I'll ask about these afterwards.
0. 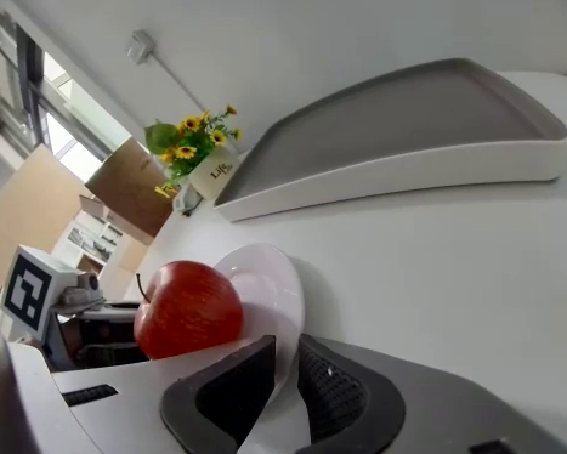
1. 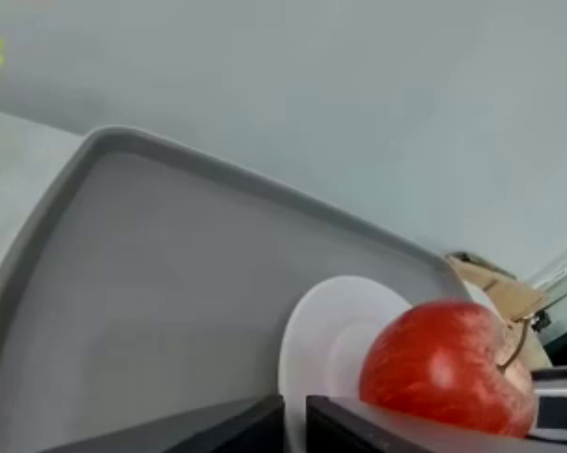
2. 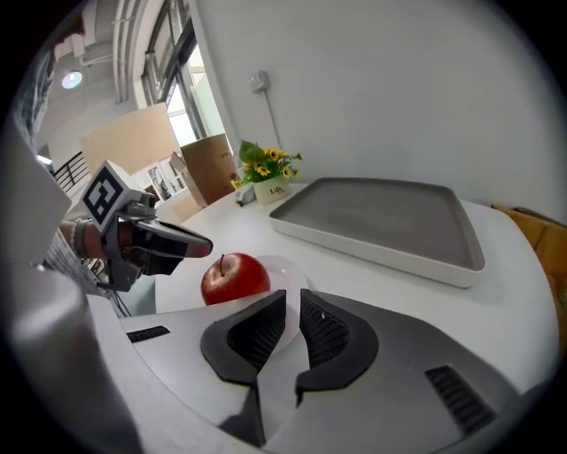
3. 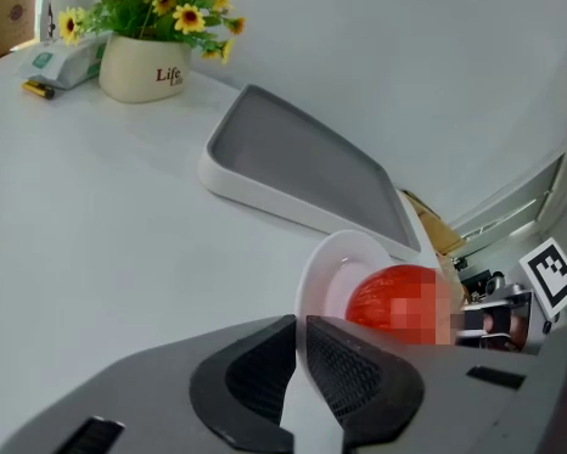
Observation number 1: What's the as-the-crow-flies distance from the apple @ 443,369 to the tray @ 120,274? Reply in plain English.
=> roughly 150 mm
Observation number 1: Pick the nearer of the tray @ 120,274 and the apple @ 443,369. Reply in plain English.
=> Looks like the apple.
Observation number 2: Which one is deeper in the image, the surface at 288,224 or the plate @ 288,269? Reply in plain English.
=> The surface at 288,224 lies farther out.
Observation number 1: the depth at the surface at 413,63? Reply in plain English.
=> Approximately 332 mm.
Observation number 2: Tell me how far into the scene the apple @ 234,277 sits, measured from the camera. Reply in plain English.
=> Somewhere near 125 mm.
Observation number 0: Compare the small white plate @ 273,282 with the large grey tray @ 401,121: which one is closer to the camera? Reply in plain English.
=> The small white plate is closest.
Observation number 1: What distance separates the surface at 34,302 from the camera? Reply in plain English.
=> Depth: 89 mm.
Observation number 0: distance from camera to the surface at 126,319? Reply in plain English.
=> Somewhere near 121 mm.
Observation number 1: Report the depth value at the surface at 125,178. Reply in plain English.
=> Roughly 160 mm.
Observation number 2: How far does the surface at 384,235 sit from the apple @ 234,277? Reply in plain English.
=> I'd say 222 mm.
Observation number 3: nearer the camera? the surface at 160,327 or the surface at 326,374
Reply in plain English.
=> Pretty sure it's the surface at 326,374.
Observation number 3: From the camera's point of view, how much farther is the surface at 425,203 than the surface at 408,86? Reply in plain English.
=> I'd say 499 mm.
